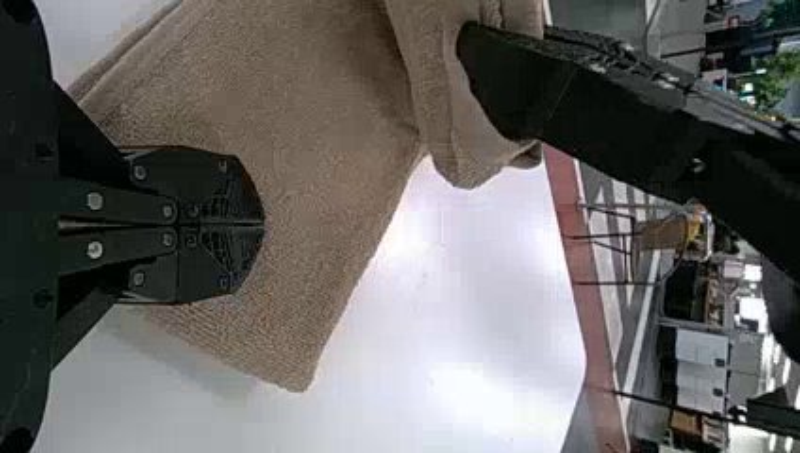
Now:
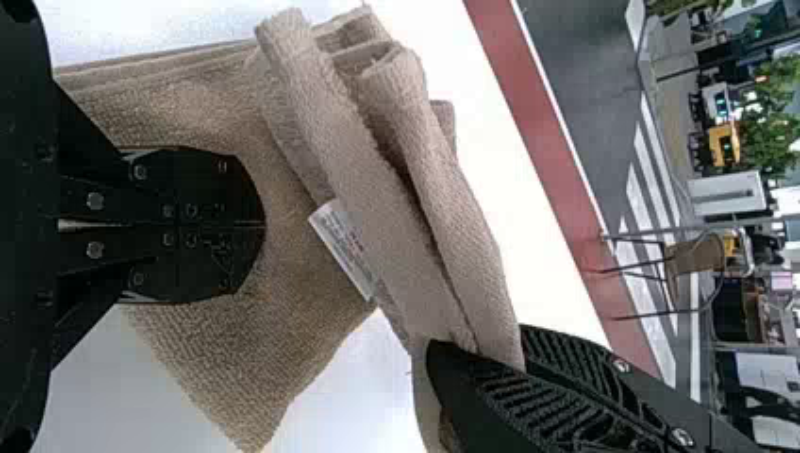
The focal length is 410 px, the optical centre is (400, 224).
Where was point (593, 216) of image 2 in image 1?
[574, 183]
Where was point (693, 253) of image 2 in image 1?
[659, 232]
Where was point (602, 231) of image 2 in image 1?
[580, 199]
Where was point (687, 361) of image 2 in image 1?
[633, 331]
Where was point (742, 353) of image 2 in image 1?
[683, 330]
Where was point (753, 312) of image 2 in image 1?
[701, 295]
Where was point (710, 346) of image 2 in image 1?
[656, 320]
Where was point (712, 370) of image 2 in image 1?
[653, 344]
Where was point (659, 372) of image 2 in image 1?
[607, 337]
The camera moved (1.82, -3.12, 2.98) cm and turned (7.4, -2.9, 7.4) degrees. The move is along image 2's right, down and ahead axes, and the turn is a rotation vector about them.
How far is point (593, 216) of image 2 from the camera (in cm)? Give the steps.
Same point in image 1: (574, 183)
Lens distortion: small
Corrected for the turn = (574, 183) rotated by (-7.4, 2.9, -7.4) degrees = (594, 212)
Parallax in y = 212 - 216 = -4 px, too small to triangulate
Depth ≈ 332.0 cm
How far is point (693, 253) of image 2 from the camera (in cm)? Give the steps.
Same point in image 1: (659, 232)
Lens distortion: small
Corrected for the turn = (659, 232) rotated by (-7.4, 2.9, -7.4) degrees = (693, 250)
Parallax in y = 250 - 253 = -3 px, too small to triangulate
Depth ≈ 307.1 cm
